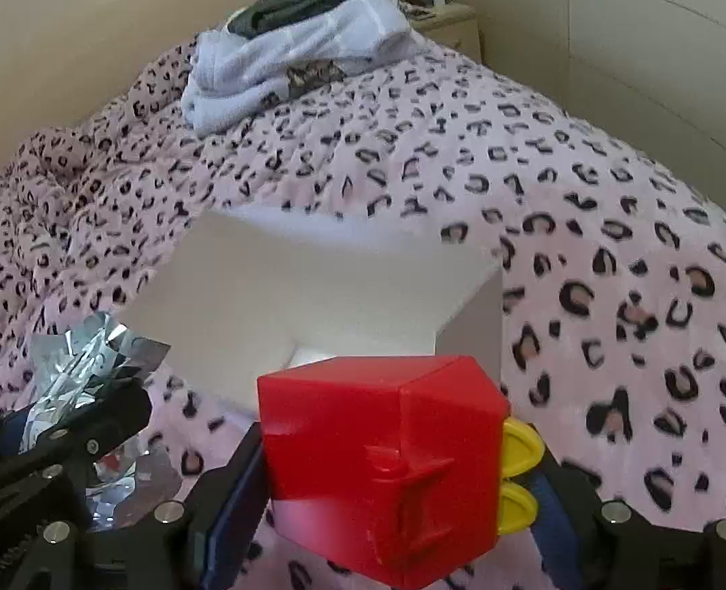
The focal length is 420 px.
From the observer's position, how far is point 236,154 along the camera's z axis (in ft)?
2.302

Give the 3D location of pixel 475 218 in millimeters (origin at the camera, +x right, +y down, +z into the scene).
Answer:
(122, -85, 444)

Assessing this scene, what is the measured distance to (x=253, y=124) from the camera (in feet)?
2.491

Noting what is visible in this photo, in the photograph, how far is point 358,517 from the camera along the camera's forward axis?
8.1cm

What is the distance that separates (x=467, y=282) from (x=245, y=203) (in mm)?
471

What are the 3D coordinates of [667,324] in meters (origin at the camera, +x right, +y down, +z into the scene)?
(0.276, 0.023, 0.305)

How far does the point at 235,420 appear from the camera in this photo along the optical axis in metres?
0.362

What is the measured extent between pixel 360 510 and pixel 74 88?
170.9cm

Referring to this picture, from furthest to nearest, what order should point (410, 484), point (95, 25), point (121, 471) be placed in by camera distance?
1. point (95, 25)
2. point (121, 471)
3. point (410, 484)

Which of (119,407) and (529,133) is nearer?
(119,407)

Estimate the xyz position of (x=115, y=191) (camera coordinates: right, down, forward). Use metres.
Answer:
(-0.507, -0.214, 0.727)

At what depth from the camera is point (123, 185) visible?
2.389ft

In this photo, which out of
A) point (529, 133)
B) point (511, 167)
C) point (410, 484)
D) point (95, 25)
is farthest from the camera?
point (95, 25)

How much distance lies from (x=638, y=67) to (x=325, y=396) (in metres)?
1.196

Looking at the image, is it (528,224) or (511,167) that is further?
(511,167)

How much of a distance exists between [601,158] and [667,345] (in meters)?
0.282

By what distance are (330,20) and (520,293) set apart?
695mm

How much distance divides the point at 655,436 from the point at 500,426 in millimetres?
284

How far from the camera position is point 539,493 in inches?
3.10

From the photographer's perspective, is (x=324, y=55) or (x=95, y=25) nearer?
(x=324, y=55)

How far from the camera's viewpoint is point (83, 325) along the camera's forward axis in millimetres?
146

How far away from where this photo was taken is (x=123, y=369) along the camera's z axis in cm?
13.9

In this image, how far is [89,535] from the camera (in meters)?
0.064
